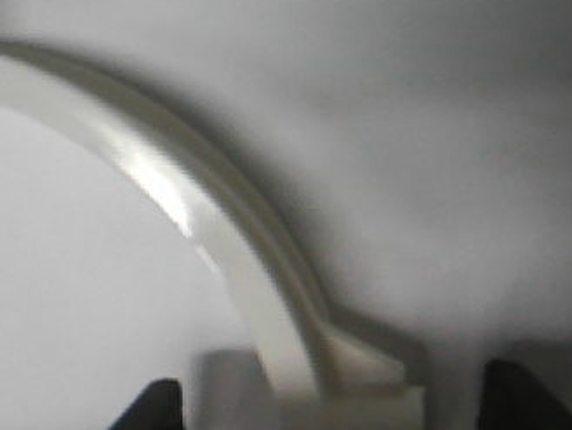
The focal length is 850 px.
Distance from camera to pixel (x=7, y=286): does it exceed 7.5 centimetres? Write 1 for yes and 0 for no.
1
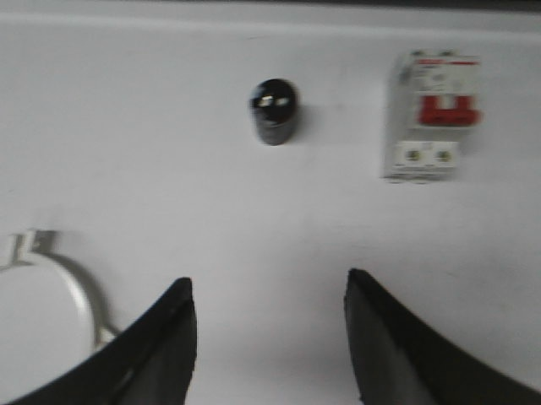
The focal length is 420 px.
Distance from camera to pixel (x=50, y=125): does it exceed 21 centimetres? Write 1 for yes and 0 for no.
1
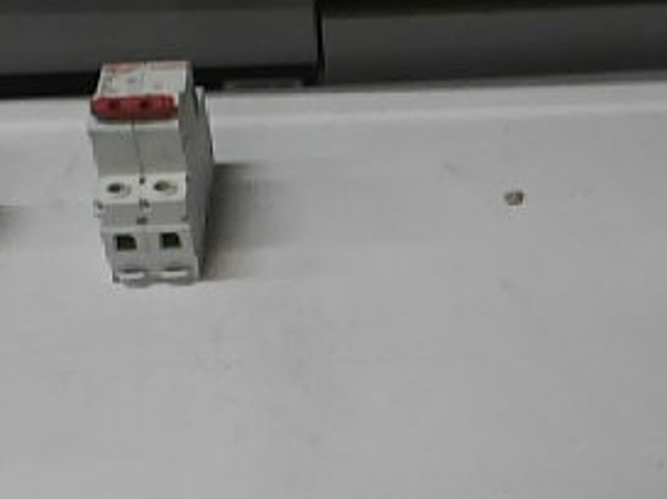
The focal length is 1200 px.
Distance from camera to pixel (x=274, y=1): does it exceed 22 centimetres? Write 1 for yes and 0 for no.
1
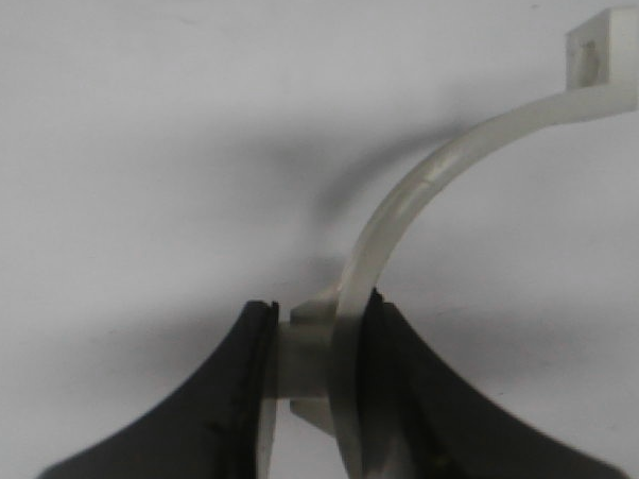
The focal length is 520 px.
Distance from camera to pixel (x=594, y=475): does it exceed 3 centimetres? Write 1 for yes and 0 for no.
1
